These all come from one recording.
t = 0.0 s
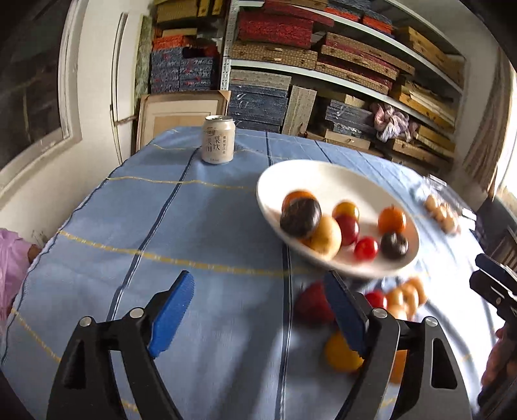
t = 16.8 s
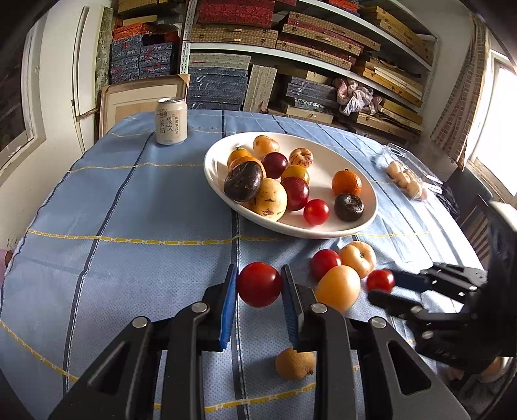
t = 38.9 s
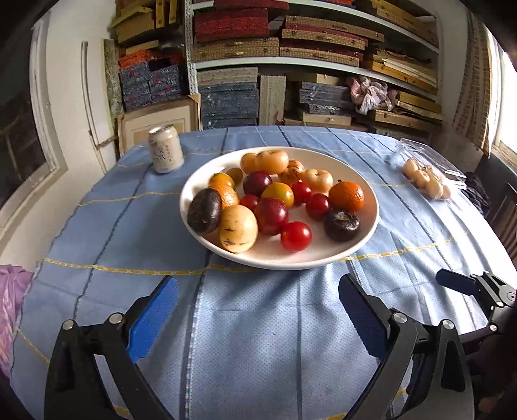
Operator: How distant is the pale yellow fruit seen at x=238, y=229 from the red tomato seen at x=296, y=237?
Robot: About 0.055 meters.
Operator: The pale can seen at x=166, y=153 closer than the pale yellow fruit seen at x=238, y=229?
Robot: no
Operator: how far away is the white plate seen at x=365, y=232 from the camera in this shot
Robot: I'd say 0.188 meters.
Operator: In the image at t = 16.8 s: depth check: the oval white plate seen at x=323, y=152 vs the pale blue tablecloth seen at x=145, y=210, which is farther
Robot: The oval white plate is more distant.
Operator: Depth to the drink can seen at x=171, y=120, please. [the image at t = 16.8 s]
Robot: 0.306 meters.
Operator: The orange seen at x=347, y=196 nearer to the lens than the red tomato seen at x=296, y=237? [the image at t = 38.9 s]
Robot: no
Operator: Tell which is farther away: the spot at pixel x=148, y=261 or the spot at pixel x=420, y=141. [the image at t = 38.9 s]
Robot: The spot at pixel x=420, y=141, by depth.
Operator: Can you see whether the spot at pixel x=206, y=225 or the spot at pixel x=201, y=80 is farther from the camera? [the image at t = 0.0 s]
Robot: I think the spot at pixel x=201, y=80.
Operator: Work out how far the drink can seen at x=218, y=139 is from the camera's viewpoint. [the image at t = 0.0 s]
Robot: The camera is 0.335 meters from the drink can seen at x=218, y=139.
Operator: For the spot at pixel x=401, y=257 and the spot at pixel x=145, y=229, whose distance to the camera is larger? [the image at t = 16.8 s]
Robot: I think the spot at pixel x=401, y=257.
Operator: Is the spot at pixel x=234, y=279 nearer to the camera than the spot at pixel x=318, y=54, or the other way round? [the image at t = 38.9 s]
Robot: The spot at pixel x=234, y=279, I think.
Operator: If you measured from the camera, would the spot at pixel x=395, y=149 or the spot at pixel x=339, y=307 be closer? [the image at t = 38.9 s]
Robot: It looks like the spot at pixel x=339, y=307 is nearer.
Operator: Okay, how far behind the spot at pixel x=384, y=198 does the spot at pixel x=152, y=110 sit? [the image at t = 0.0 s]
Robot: 0.763 meters, approximately.
